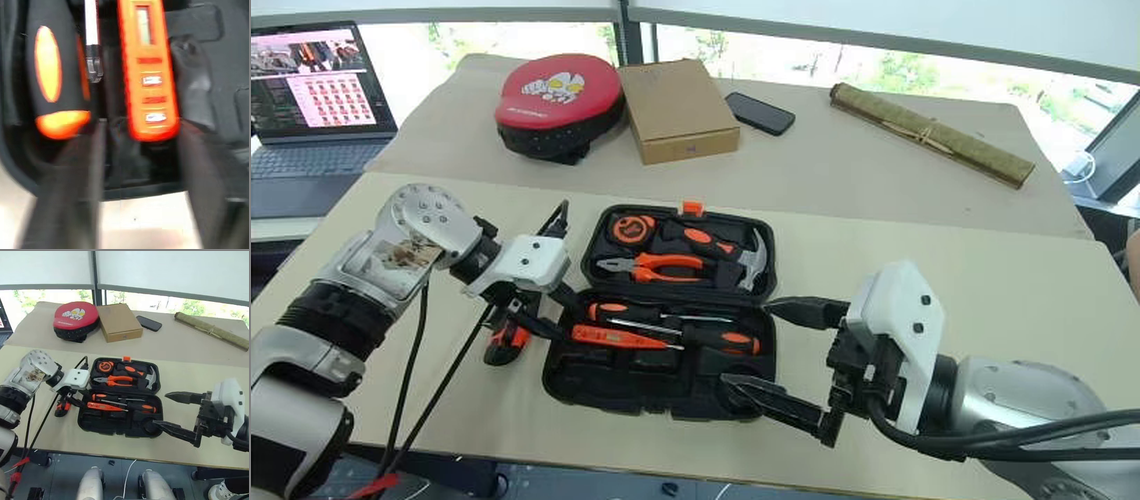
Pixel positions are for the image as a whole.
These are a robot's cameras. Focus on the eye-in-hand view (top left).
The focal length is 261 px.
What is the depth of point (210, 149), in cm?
7.5
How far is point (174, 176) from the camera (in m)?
0.099
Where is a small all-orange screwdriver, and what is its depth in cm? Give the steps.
Location: (145, 54)
Edges: (122, 50), (169, 45)
Apparent size = √((169 − 122)² + (50 − 45)²) = 47 px
Actual size ≈ 1.8 cm
Depth = focal length × actual size / apparent size = 261 × 1.8 / 47 = 10.0 cm
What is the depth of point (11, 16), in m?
0.106
